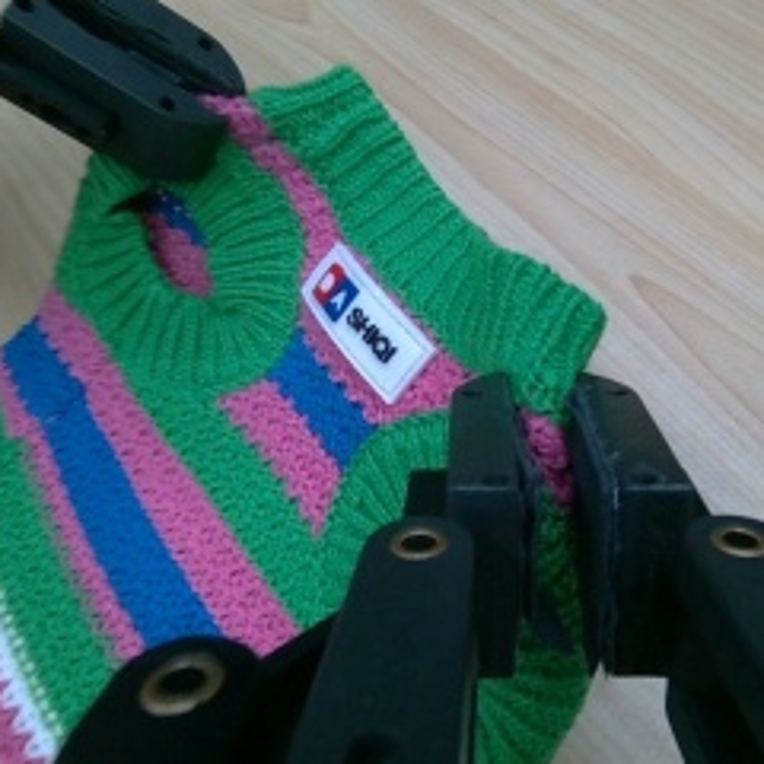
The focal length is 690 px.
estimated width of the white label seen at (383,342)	1.6cm
